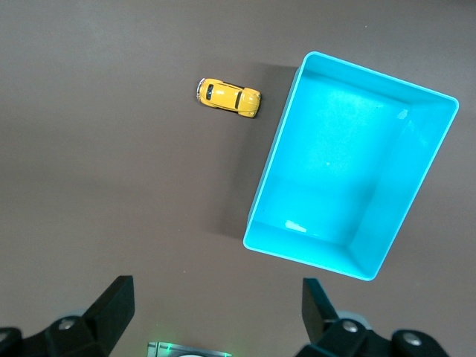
Question: How far does the yellow beetle car extend at its longest in millimeters?
Answer: around 111 mm

Question: What's the minimum gripper opening that fits around the yellow beetle car in millimeters?
Answer: around 45 mm

